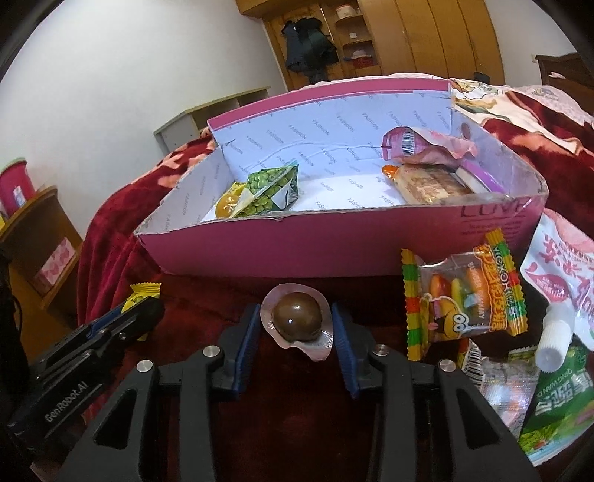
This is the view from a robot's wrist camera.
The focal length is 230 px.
[INFO] the green pea packet near (271, 189) depth (from camera): 16.6 cm
[INFO] the striped gummy packet near (464, 300) camera depth: 7.3 cm
[INFO] the pink pouch near (419, 144) or the brown chocolate ball near (297, 320) farther away: the pink pouch
